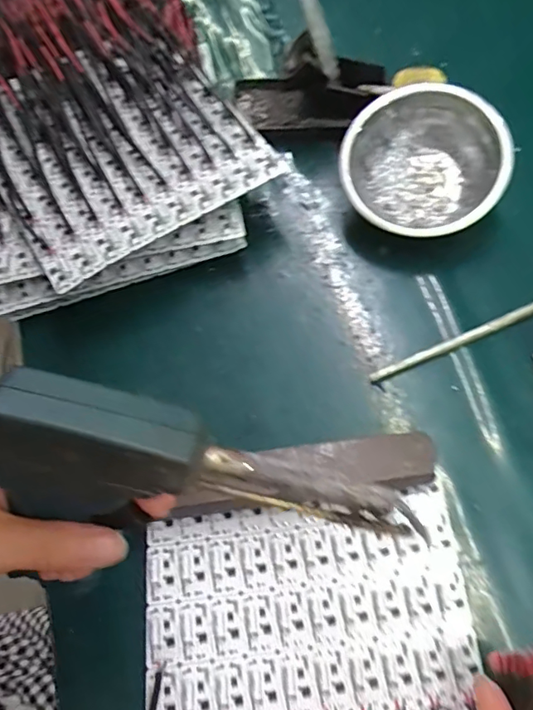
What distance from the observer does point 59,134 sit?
1.434 feet

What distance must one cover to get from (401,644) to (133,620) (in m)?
0.17

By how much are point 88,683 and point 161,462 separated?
210 mm

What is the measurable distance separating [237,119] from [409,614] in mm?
383

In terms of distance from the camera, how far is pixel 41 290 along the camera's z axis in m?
0.42

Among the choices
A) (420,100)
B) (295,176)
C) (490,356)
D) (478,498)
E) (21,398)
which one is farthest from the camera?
(295,176)

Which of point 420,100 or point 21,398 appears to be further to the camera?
point 420,100

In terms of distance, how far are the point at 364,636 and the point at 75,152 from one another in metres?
0.41

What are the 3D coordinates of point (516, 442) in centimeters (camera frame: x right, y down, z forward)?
(17.3, 6.1, 34.4)

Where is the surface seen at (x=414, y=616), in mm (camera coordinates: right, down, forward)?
(91, 159, 306)

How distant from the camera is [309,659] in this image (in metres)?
0.31

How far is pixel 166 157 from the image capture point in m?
0.42

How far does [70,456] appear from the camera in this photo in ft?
0.65

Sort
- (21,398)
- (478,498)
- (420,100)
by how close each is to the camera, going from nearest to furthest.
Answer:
(21,398) → (478,498) → (420,100)

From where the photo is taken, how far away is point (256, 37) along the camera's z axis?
556 millimetres

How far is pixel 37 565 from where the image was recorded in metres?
0.23

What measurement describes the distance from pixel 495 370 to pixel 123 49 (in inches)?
15.86

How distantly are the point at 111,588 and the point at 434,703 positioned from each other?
0.21m

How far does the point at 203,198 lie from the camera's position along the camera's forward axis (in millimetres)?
397

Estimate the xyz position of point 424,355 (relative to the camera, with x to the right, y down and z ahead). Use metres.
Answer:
(0.118, 0.000, 0.374)

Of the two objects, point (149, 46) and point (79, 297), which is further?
point (149, 46)

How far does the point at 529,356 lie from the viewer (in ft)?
1.20
